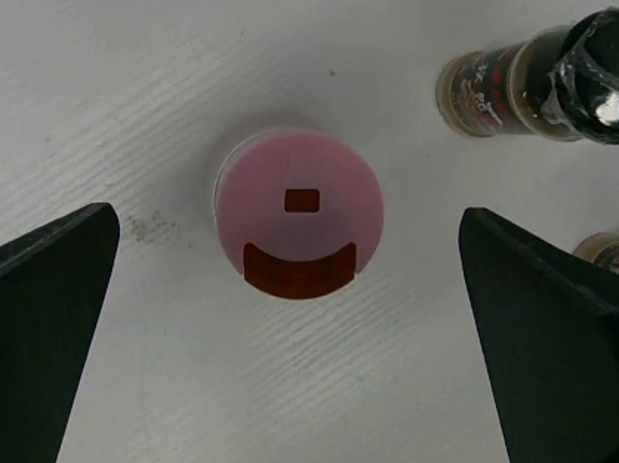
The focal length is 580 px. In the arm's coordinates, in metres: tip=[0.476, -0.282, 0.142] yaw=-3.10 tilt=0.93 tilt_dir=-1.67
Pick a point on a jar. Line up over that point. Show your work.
Jar: pixel (298, 210)
Spot straight below the gripper: (285, 217)
Gap right in the picture ≈ 0.004 m
Gap up in the picture ≈ 0.002 m
Picture right, in the arm's axes = (cos(yaw), sin(yaw)) = (cos(-3.10), sin(-3.10)) = (-0.999, -0.042)
Picture up, in the arm's axes = (-sin(yaw), cos(yaw)) = (0.042, -0.999)
Move = gap right · picture right + gap up · picture up = 0.004 · (-0.999, -0.042) + 0.002 · (0.042, -0.999) = (-0.004, -0.002) m
Goal = tip + move = (0.476, -0.282) + (-0.004, -0.002) = (0.472, -0.284) m
Length of the move = √((-0.004)² + (-0.002)²) = 0.004 m
Lined up before moving (within 0.02 m)? 0.004 < 0.02, so yes
